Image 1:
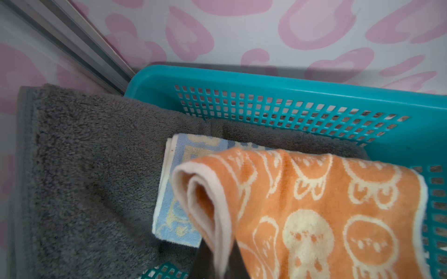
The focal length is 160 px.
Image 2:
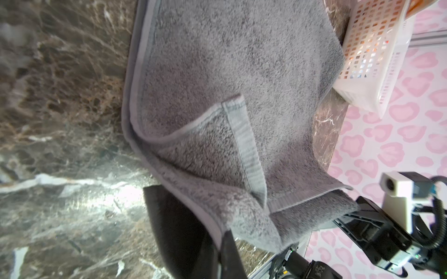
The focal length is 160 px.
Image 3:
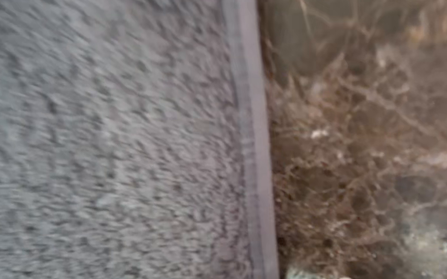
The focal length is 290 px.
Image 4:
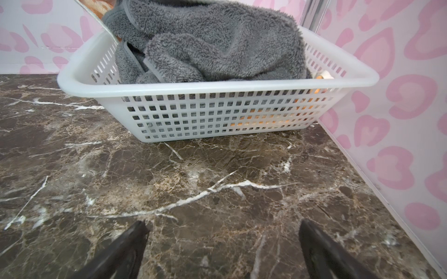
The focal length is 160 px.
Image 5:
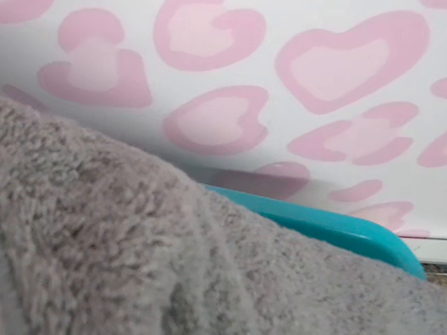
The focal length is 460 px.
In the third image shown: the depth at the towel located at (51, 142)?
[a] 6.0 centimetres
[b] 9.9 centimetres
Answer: b
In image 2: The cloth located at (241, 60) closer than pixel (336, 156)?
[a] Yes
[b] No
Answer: a
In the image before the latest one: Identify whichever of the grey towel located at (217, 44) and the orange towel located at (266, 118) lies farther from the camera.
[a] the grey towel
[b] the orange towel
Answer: b
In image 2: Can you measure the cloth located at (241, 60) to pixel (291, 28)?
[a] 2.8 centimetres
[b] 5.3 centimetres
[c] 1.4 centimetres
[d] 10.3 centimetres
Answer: d
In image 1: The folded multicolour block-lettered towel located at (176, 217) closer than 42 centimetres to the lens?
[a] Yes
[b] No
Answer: a
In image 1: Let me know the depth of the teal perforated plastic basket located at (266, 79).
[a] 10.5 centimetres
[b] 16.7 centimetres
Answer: b
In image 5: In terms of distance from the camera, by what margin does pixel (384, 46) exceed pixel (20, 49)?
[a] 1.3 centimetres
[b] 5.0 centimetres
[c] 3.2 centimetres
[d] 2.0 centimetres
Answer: b
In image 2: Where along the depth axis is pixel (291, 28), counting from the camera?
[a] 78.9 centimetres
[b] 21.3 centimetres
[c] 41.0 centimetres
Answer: b
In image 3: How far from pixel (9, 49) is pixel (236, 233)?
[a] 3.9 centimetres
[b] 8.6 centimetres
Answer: b
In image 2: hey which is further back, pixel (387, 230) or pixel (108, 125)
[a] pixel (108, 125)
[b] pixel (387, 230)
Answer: b
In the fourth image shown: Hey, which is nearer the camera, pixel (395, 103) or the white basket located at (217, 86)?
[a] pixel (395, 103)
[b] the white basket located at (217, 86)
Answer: b
